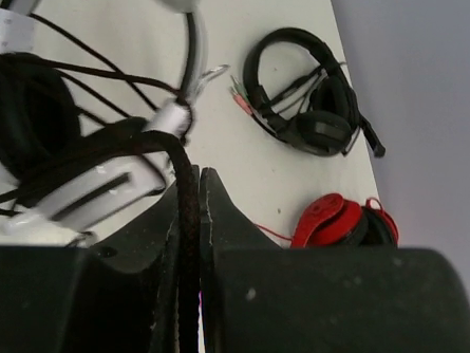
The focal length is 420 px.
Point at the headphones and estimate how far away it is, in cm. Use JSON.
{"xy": [323, 130], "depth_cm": 54.3}
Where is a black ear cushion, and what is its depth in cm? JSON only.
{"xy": [30, 126], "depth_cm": 27.8}
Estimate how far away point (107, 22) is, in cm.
48.7
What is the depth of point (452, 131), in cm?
57.9
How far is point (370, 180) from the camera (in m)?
0.674
